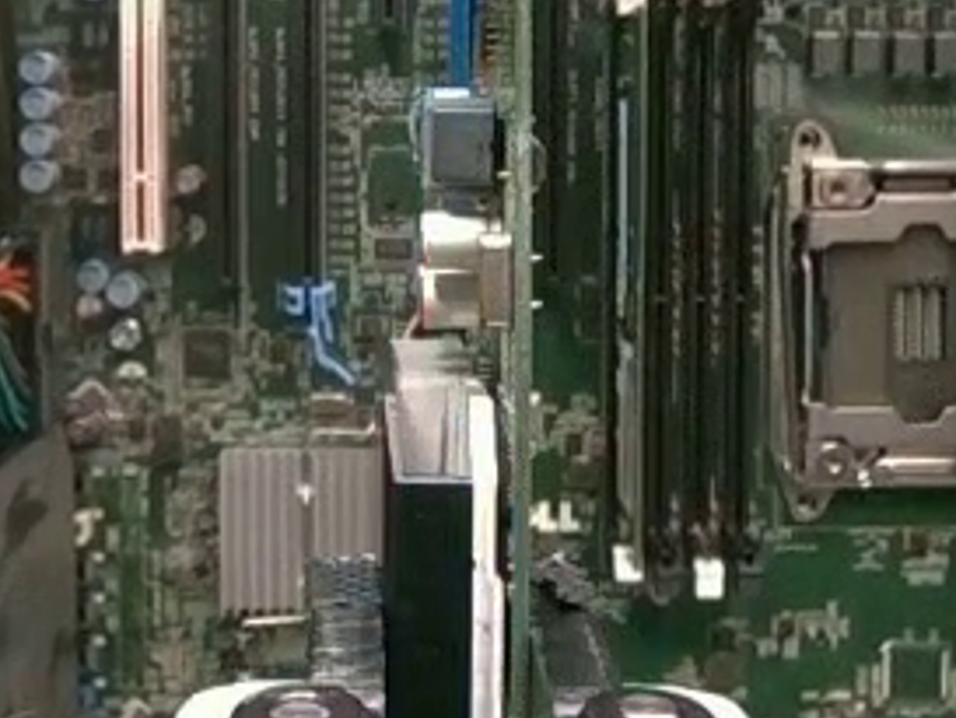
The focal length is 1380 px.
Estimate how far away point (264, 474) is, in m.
0.349
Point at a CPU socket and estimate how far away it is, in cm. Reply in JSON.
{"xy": [922, 299], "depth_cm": 35.1}
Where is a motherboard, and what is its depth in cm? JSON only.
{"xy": [873, 29], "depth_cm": 35.2}
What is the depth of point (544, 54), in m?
0.351
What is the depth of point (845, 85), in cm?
35.2
